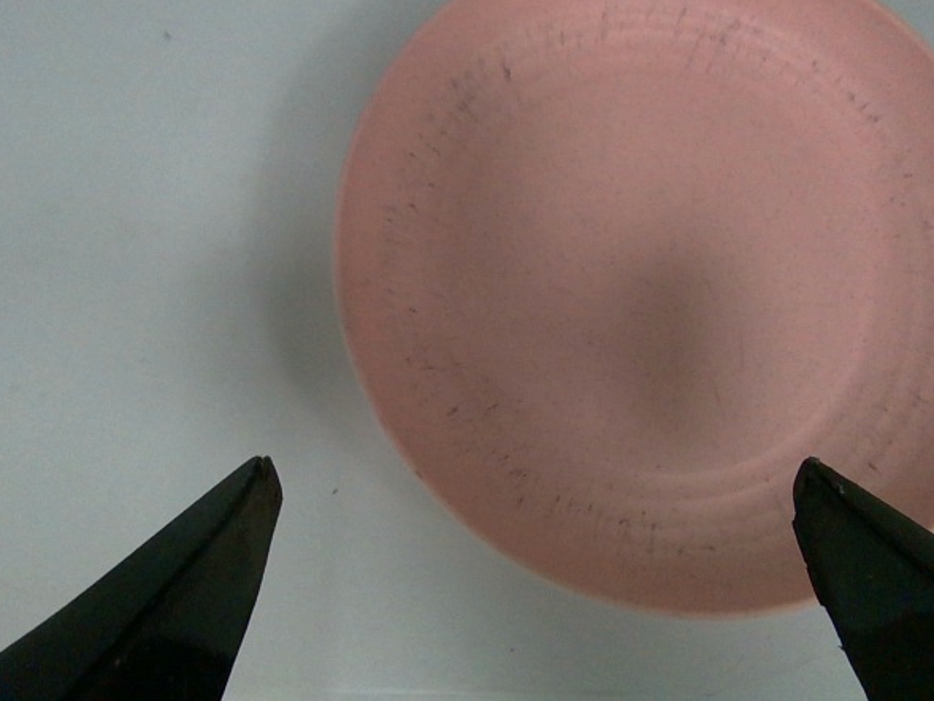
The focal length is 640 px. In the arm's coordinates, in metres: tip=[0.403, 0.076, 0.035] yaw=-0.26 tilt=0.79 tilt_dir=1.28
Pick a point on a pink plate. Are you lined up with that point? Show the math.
Pink plate: at (654, 233)
Where the gripper would land if lowered vertically: (477, 480)
Offset right in the picture ≈ 0.062 m
Offset up in the picture ≈ 0.087 m
Picture right, in the arm's axes = (cos(yaw), sin(yaw)) = (cos(-0.26), sin(-0.26)) = (0.966, -0.257)
Picture up, in the arm's axes = (-sin(yaw), cos(yaw)) = (0.257, 0.966)
Move = offset right * picture right + offset up * picture up = 0.062 * (0.966, -0.257) + 0.087 * (0.257, 0.966) = (0.082, 0.068) m
Target = tip + move = (0.403, 0.076) + (0.082, 0.068) = (0.485, 0.144) m
Distance to move = sqrt(0.082^2 + 0.068^2) = 0.107 m
Lined up (within 0.02 m)? 0.107 >= 0.02, so no
